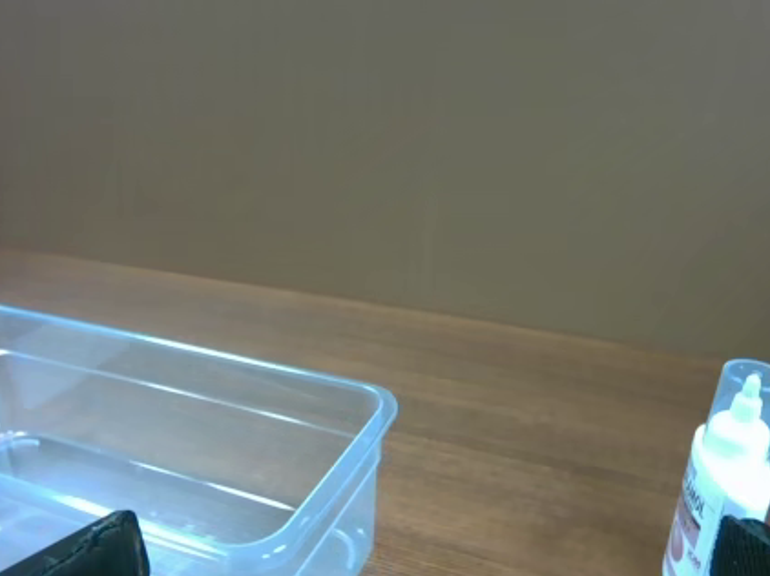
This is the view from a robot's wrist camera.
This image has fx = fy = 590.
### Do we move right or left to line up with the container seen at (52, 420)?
left

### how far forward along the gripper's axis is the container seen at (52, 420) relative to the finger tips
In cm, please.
26.8 cm

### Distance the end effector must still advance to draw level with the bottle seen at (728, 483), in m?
0.142 m

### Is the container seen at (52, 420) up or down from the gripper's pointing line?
down

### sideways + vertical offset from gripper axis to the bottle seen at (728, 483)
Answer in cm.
right 12.7 cm, down 10.4 cm

